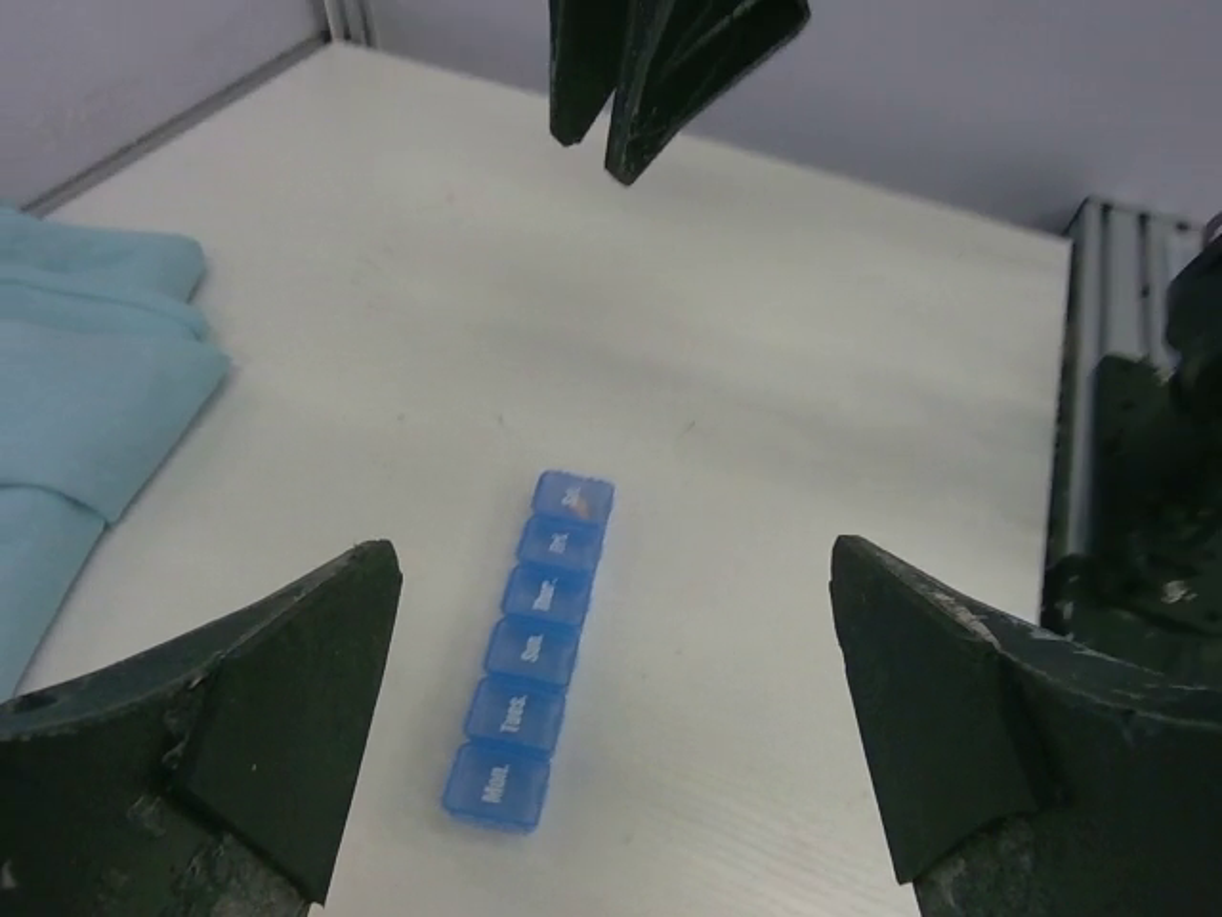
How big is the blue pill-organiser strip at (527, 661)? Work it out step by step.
Actual size ≈ 17.0 cm
Opposite edges: (486, 826), (574, 476)
Size in pixels = √((574 - 486)² + (826 - 476)²) = 361 px
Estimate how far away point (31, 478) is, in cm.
34.3
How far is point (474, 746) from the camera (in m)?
0.303
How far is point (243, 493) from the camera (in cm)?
39.7
